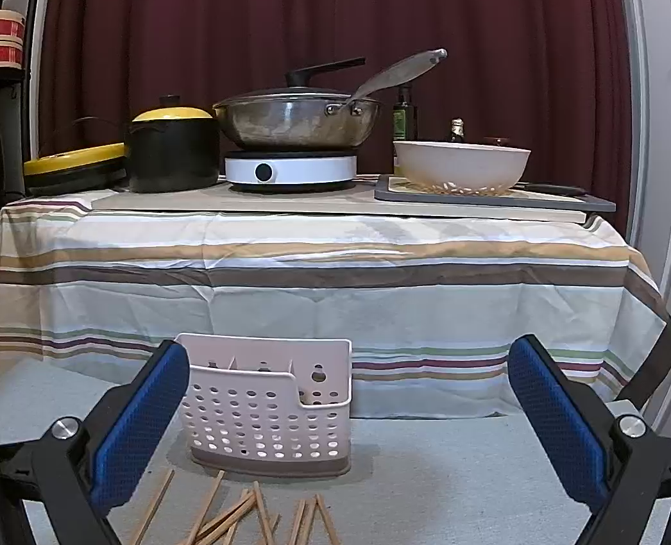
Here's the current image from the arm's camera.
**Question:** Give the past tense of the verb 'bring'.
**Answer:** The past tense of 'bring' is 'brought'.

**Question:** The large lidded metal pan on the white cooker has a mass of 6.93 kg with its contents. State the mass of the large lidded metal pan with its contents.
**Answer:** 6.93 kg

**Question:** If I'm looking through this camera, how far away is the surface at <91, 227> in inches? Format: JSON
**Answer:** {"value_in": 23.6}

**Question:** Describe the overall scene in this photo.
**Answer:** A gripper with two blue-padded fingers faces a light grey surface holding a plastic basket and some loose wooden sticks. Behind them, a cloth-covered raised surface holds cookware and a white bowl, with a dark red curtain at the back.

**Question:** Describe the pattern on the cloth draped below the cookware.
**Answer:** It has horizontal stripes in colours such as tan, brown, green and dark red on a pale background.

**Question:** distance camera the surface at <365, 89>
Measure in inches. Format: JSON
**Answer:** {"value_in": 20.6}

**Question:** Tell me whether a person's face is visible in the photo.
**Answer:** No, there is no face in view.

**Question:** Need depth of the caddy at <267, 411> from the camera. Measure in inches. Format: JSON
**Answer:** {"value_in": 14.3}

